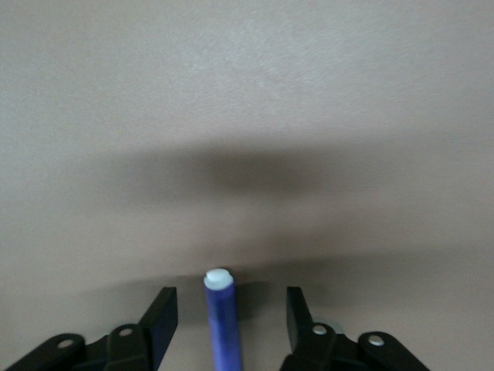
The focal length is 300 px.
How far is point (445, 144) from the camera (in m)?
0.144
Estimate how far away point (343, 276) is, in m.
0.161
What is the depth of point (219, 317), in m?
0.159
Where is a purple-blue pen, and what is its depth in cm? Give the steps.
Position in the image: (218, 281)
Endpoints: (208, 322), (237, 318)
Size in the image = √((237 - 208)² + (322 - 318)²) = 29 px
Actual size ≈ 1.5 cm
Depth = focal length × actual size / size in the image = 300 × 1.5 / 29 = 15.5 cm
